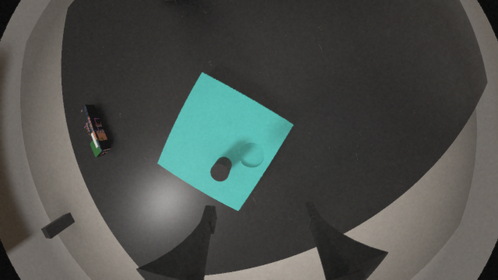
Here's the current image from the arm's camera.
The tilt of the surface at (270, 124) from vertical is 90 deg.
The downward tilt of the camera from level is 82 deg.
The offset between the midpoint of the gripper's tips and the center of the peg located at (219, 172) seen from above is 43 mm.
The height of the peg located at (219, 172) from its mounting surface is 30 mm.
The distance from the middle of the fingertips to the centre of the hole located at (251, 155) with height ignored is 30 mm.
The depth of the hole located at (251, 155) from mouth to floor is 4 mm.
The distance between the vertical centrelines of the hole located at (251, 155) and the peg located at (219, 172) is 35 mm.
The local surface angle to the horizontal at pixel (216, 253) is 0 deg.
